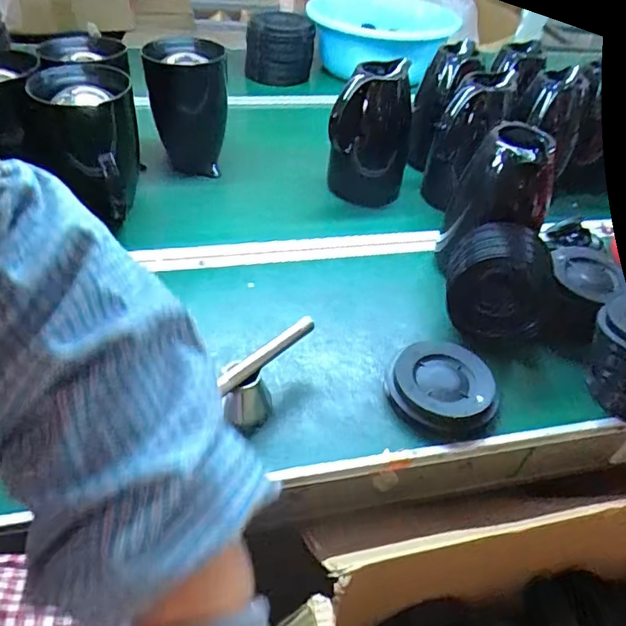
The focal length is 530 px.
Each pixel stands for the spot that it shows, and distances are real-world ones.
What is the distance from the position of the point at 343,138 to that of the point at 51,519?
30.58 inches

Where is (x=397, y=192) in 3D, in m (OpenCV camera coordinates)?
(0.152, -0.216, 0.948)

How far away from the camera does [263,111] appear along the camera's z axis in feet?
3.787

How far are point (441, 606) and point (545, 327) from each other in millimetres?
365

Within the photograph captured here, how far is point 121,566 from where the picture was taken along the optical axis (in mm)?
189

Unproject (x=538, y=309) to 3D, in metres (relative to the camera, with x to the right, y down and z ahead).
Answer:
(0.276, -0.005, 0.646)

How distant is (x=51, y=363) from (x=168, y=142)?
33.65 inches

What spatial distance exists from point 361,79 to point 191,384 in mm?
690

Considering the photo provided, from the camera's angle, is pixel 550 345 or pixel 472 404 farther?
pixel 550 345

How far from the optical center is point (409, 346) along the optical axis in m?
0.628

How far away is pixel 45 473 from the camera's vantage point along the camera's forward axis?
0.680 feet

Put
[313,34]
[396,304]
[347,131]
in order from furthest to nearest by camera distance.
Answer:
1. [313,34]
2. [347,131]
3. [396,304]

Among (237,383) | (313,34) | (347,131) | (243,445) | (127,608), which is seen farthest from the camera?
(313,34)

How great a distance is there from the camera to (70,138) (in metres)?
0.722

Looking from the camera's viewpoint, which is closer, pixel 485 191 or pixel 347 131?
pixel 485 191

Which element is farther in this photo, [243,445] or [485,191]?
[485,191]

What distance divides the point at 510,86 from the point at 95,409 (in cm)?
83.4

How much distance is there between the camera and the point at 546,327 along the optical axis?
0.648 meters

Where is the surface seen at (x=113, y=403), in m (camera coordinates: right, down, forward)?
(-0.085, 0.038, 0.224)

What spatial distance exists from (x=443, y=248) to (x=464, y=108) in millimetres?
225

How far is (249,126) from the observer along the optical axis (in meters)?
1.097

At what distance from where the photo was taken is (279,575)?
642 mm

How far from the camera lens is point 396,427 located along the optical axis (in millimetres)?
567
